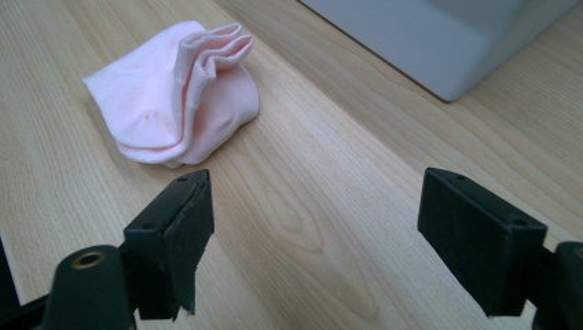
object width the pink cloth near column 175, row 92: 3.1 inches.
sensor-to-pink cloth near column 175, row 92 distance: 5.6 inches.
